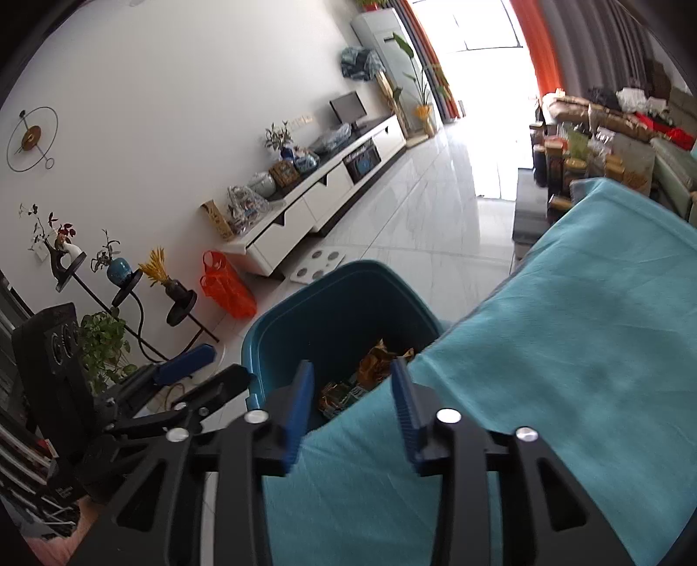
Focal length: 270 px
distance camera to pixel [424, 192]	1.70 m.
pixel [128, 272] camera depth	0.93 m.
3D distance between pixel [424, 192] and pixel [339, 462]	1.86 m.
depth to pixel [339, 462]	0.12 m.
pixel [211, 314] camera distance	1.58 m.
